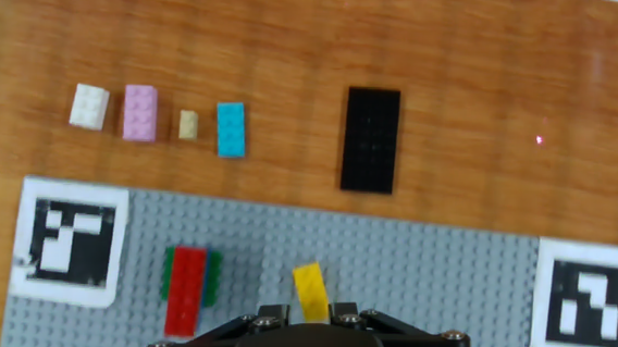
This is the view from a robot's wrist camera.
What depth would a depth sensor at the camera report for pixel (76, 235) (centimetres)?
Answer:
30.1 cm
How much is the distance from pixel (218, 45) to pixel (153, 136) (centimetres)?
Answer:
6.9 cm
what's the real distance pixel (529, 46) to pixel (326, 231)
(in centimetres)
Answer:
16.8 cm
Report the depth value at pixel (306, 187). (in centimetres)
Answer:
30.3 cm
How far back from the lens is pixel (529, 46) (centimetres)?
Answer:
30.5 cm
